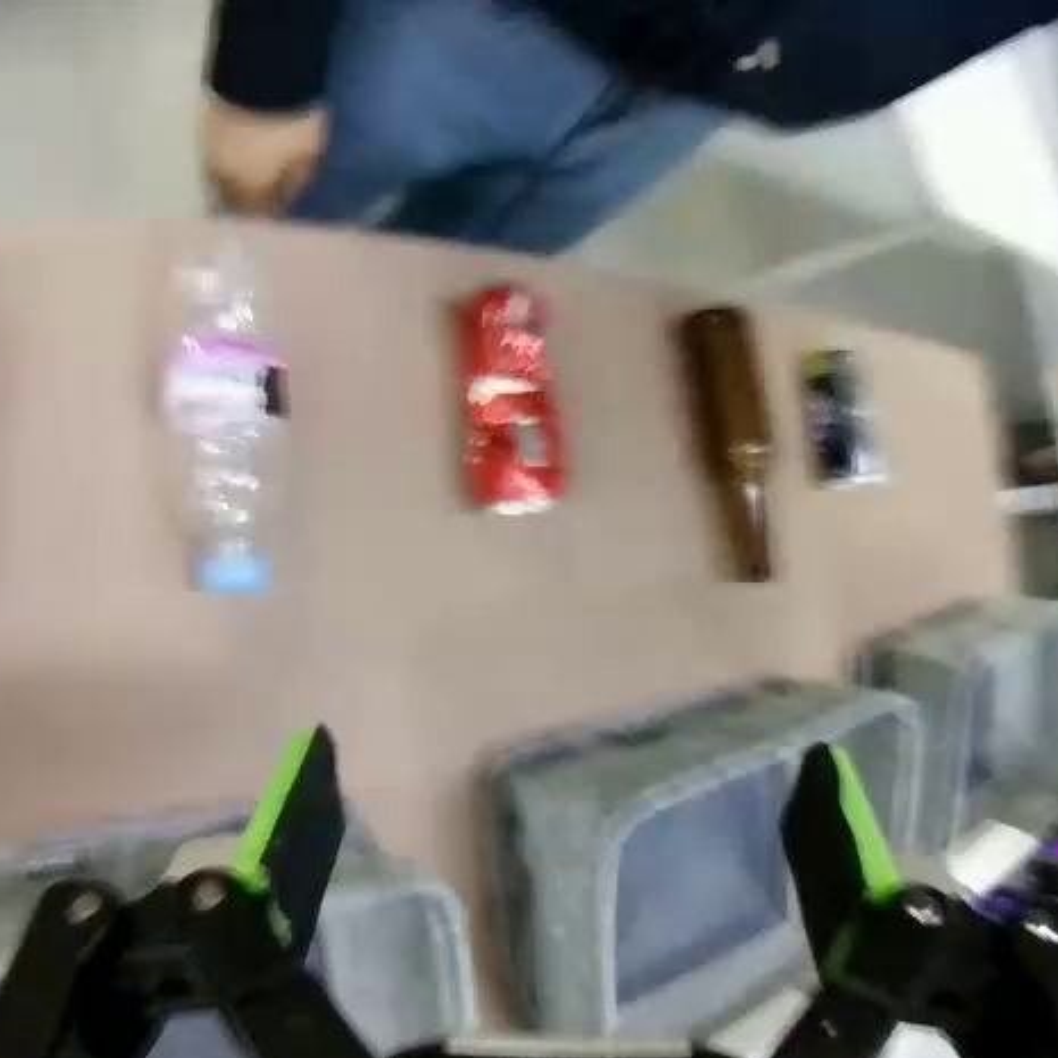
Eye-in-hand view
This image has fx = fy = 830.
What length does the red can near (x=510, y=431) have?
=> 12.9 centimetres
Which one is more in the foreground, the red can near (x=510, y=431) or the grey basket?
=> the red can
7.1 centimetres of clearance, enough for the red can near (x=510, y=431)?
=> yes
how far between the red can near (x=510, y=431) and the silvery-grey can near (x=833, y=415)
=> 32.0 centimetres
